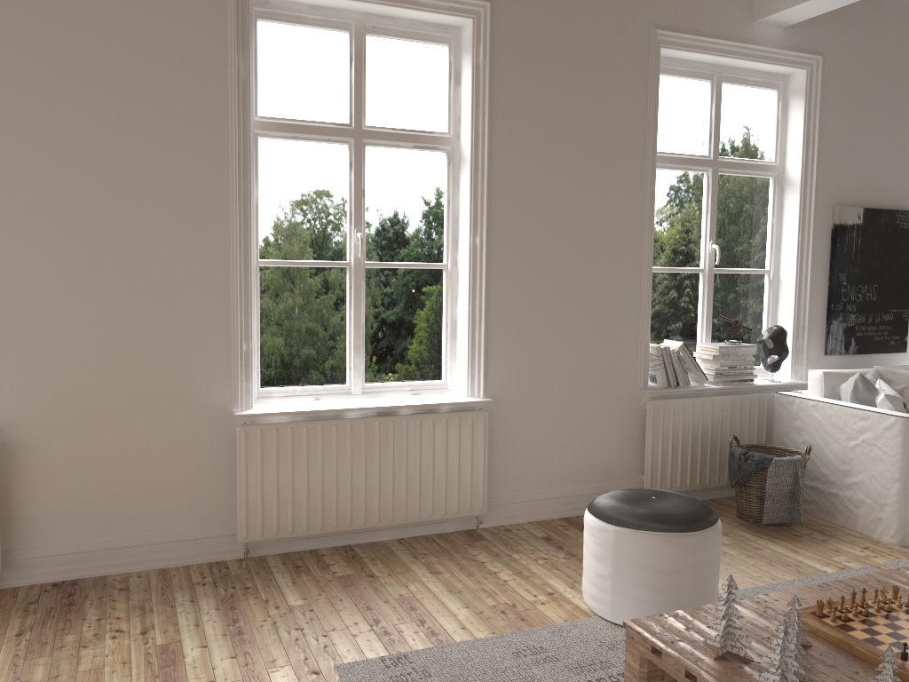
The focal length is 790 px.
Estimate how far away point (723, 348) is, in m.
4.623
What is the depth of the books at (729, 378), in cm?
464.7
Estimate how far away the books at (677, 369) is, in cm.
448.2
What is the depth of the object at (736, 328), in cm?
460.8
